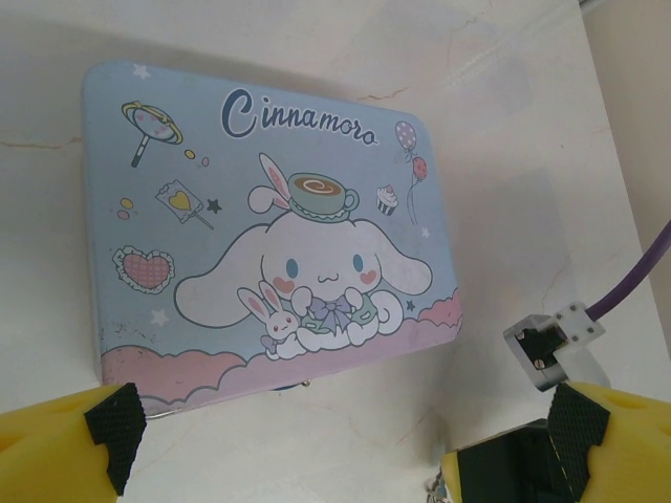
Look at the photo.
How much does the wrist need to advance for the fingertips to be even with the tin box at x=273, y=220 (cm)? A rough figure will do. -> Approx. 9 centimetres.
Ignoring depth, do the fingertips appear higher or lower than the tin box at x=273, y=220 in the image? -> The fingertips are lower in the image.
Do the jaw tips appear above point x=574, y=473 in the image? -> Yes.
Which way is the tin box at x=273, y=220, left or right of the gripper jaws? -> Left, that's it.
